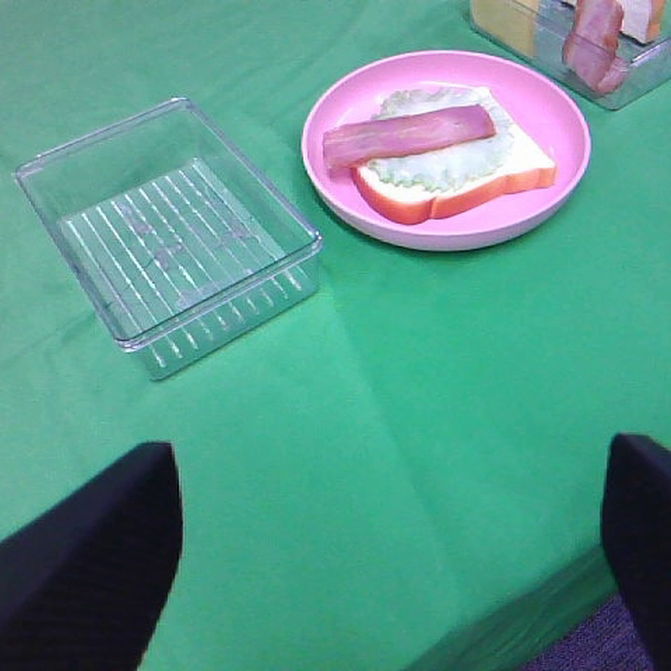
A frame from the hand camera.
* **L/R offset to the bread slice seen at (526, 168):** 4.1 inches to the right.
* **end effector to the bread slice seen at (526, 168) axial:** 15.5 inches.
